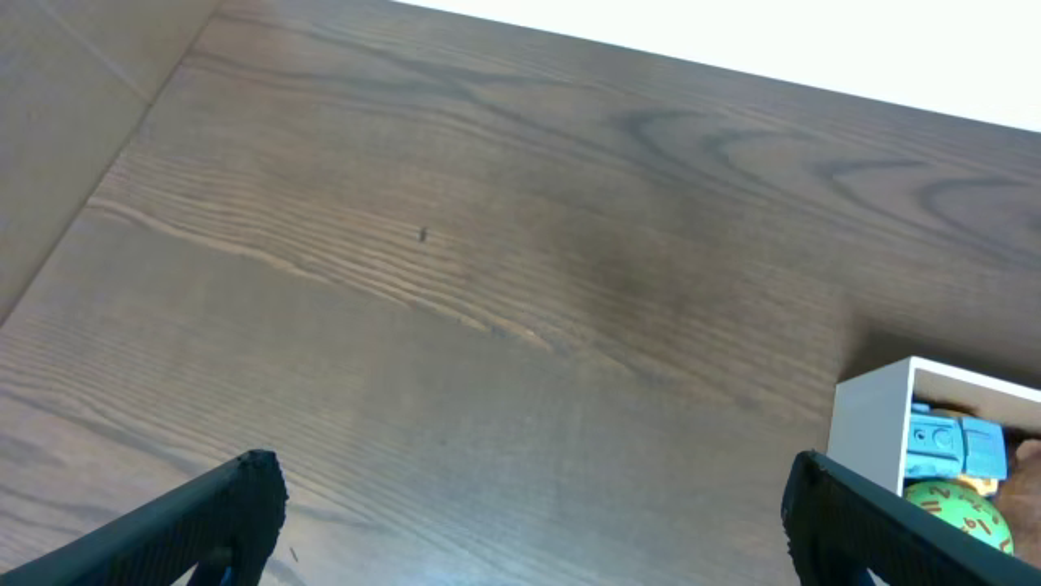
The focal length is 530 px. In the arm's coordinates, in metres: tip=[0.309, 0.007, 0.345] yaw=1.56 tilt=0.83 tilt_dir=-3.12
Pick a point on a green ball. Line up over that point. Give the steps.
Green ball: at (949, 498)
Where the gripper would land: (535, 494)
Gap right in the image ~ 0.272 m
Gap up in the image ~ -0.003 m
Image right, in the arm's axes = (cos(yaw), sin(yaw)) = (cos(1.56), sin(1.56)) = (0.011, 1.000)
Image up, in the arm's axes = (-sin(yaw), cos(yaw)) = (-1.000, 0.011)
Move = gap right * image right + gap up * image up = 0.272 * (0.011, 1.000) + (-0.003) * (-1.000, 0.011) = (0.006, 0.272) m
New position = tip + move = (0.309, 0.007) + (0.006, 0.272) = (0.315, 0.279) m
Distance to move = sqrt(0.006**2 + 0.272**2) = 0.272 m
Lined up before the move (within 0.02 m)? 0.272 >= 0.02, so no
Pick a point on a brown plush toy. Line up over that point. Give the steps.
Brown plush toy: at (1014, 490)
Where the gripper would land: (535, 494)
Gap right in the image ~ 0.330 m
Gap up in the image ~ 0.003 m
Image right, in the arm's axes = (cos(yaw), sin(yaw)) = (cos(1.56), sin(1.56)) = (0.011, 1.000)
Image up, in the arm's axes = (-sin(yaw), cos(yaw)) = (-1.000, 0.011)
Move = gap right * image right + gap up * image up = 0.330 * (0.011, 1.000) + 0.003 * (-1.000, 0.011) = (0.001, 0.330) m
New position = tip + move = (0.309, 0.007) + (0.001, 0.330) = (0.310, 0.337) m
Distance to move = sqrt(0.001**2 + 0.330**2) = 0.330 m
Lined up before the move (within 0.02 m)? 0.330 >= 0.02, so no
